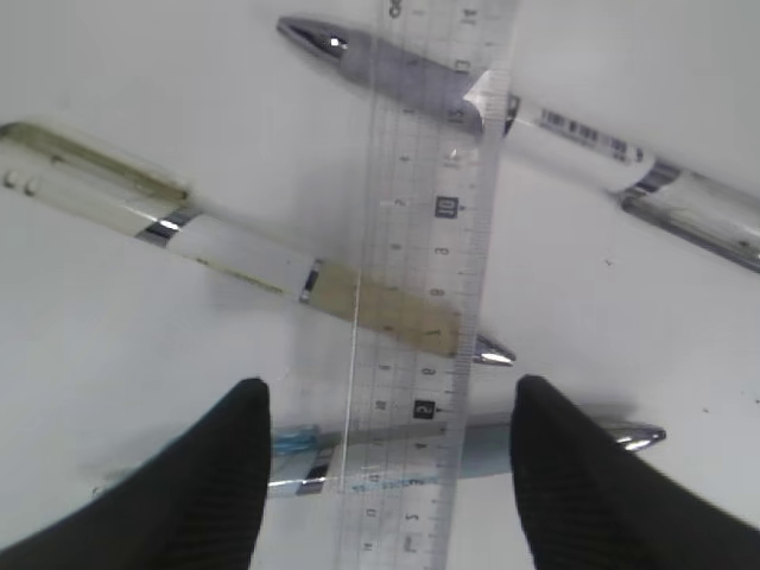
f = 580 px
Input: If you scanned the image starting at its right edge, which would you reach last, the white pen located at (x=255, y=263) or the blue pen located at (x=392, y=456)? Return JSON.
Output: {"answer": "the white pen"}
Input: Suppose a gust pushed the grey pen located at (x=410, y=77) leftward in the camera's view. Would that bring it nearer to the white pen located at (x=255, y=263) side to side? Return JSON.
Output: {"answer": "yes"}
